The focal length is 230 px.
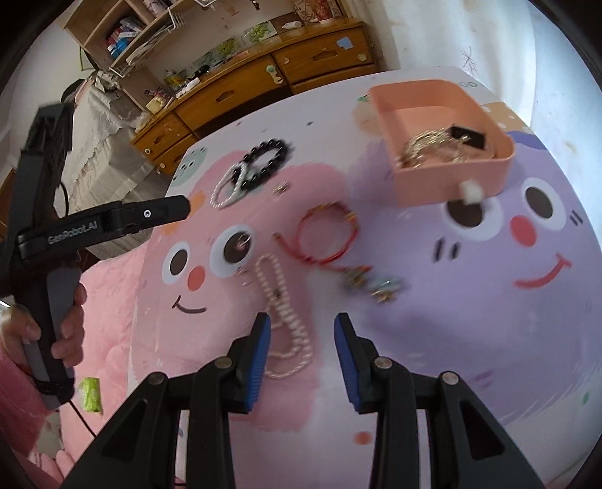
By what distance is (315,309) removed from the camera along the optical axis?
0.635 feet

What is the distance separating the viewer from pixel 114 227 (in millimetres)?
91

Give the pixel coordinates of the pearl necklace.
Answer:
(281, 301)

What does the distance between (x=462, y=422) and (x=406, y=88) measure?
342 millimetres

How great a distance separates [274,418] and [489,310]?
0.657 ft

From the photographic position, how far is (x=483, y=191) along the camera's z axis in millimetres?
159

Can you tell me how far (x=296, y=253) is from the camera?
0.736ft

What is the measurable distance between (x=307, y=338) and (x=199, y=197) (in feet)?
0.965

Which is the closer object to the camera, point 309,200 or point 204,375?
point 204,375

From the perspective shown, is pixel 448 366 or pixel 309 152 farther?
pixel 309 152

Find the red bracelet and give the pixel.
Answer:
(327, 235)

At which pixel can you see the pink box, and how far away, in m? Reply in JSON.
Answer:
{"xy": [451, 180], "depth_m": 0.156}

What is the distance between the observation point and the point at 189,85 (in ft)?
2.258

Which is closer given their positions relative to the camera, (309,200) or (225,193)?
(309,200)

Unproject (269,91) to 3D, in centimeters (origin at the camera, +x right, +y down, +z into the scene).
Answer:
(-12.4, -64.8, 71.8)

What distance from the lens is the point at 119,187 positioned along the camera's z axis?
983 mm

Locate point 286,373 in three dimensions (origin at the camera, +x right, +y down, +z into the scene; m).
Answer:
(-0.013, 0.098, 0.179)

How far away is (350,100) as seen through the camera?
0.308 m

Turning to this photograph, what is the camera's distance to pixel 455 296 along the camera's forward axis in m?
0.150

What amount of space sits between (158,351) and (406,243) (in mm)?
325
